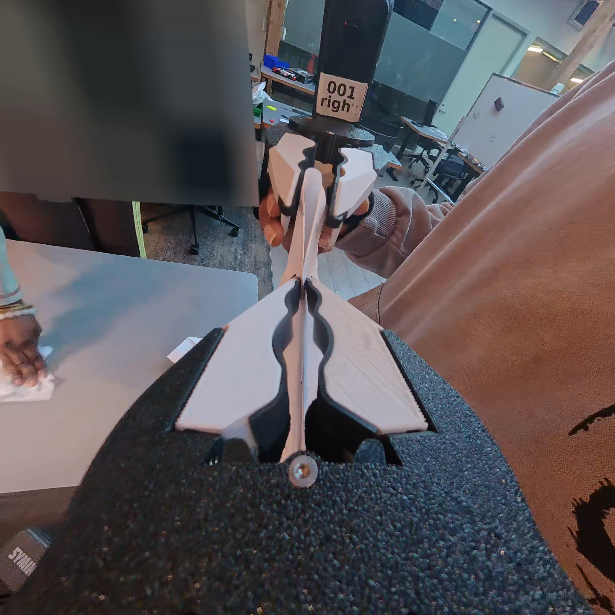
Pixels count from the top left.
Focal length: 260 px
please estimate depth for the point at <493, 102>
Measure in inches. 95.4 inches.
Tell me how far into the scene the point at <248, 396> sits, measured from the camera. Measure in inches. 2.8 inches.
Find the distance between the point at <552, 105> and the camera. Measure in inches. 9.8 inches.
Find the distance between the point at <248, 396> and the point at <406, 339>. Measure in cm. 19.3 centimetres.
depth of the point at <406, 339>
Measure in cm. 23.3 centimetres.
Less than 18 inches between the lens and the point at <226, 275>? No.
